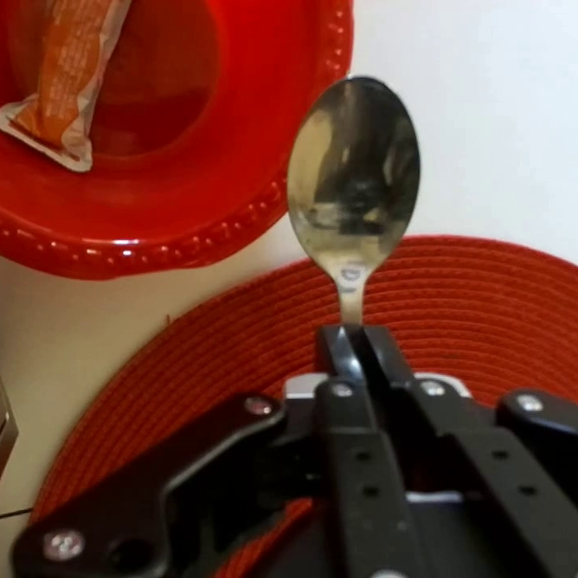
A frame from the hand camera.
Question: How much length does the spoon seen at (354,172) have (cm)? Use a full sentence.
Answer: At its longest, the spoon seen at (354,172) measures roughly 5 cm.

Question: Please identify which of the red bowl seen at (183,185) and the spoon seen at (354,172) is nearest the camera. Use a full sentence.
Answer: Between the red bowl seen at (183,185) and the spoon seen at (354,172), the lens is nearest to the spoon.

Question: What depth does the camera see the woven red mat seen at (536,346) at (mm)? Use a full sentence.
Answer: Measured from the camera, the woven red mat seen at (536,346) is 278 mm away.

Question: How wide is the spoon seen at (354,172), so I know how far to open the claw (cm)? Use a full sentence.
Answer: The physical width of the spoon seen at (354,172) comes out to 4 cm.

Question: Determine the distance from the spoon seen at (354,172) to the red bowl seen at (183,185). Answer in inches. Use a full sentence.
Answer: The spoon seen at (354,172) and the red bowl seen at (183,185) sit about 3 in from each other.

